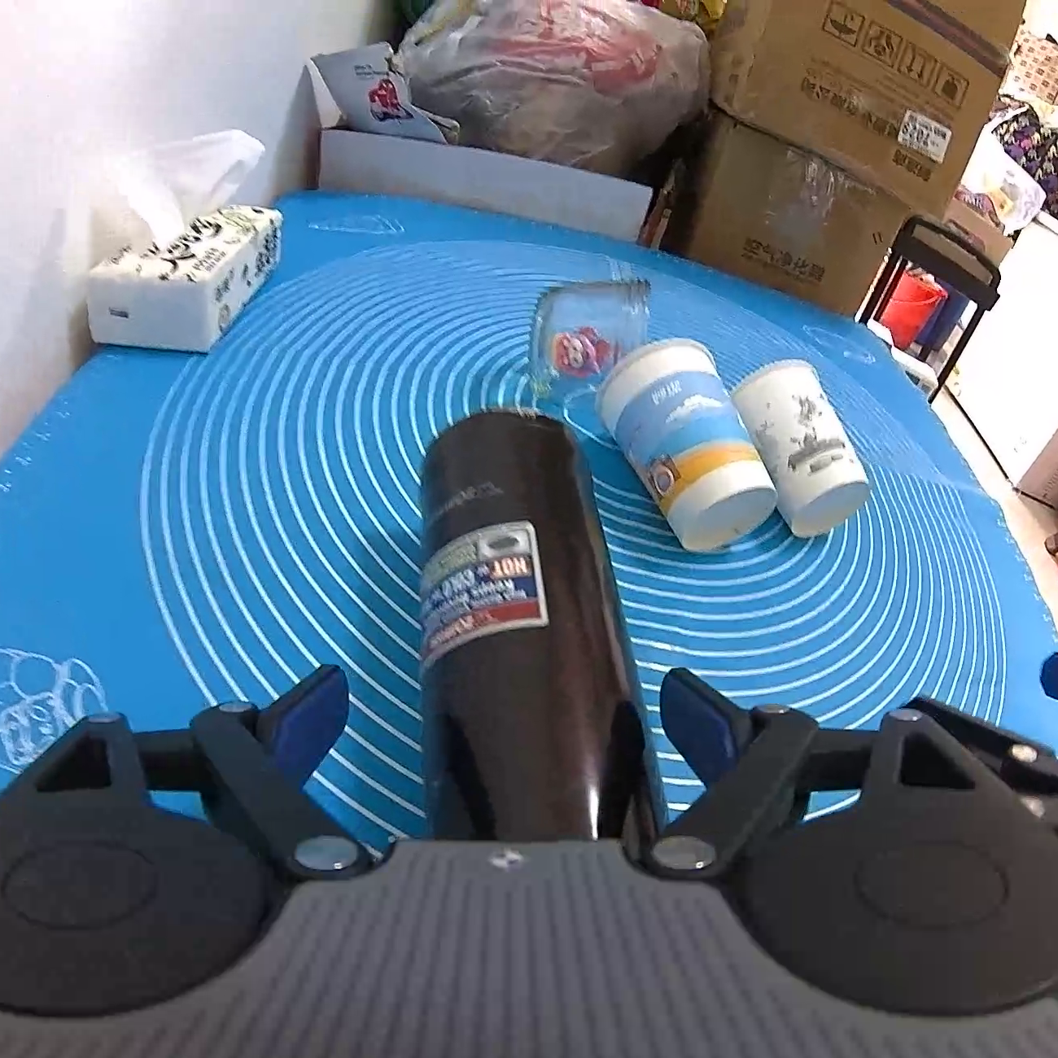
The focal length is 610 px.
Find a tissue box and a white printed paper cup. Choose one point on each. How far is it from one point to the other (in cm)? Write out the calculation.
Tissue box: pixel (177, 295), depth ≈ 28.1 cm
White printed paper cup: pixel (666, 405), depth ≈ 25.8 cm
Difference in the image plane ≈ 26.3 cm
Depth difference = 28.1 - 25.8 = 2.3 cm
Total distance = sqrt(difference in the image plane^2 + depth difference^2) = sqrt(26.3^2 + 2.3^2) = 26.4 cm
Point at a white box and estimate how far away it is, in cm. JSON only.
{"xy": [363, 163], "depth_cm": 54.4}
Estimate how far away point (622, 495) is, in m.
0.292
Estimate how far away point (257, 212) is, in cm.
35.2
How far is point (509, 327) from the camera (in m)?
0.387
